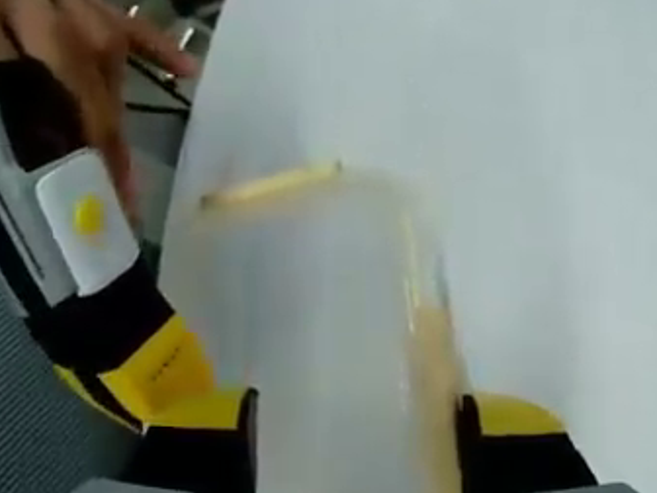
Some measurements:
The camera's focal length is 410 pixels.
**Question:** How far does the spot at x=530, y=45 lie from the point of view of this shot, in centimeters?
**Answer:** 21.4 centimeters

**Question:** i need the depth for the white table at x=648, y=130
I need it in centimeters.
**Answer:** 16.8 centimeters

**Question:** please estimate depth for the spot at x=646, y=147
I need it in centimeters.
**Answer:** 16.6 centimeters

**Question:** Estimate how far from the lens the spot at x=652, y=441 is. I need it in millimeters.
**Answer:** 125 millimeters

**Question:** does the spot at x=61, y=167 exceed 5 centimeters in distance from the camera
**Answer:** Yes

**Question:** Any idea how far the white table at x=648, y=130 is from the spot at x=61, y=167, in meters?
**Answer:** 0.252 meters

